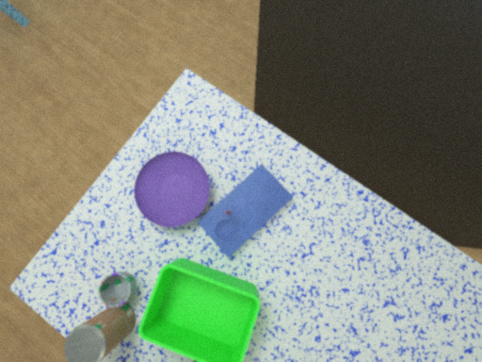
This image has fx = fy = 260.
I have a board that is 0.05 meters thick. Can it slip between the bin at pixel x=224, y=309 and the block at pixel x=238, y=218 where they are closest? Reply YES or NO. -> NO
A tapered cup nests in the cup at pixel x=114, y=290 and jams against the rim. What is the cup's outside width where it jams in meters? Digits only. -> 0.05
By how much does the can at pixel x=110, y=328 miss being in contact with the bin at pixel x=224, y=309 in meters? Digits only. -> 0.04
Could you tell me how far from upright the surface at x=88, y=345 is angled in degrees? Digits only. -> 90
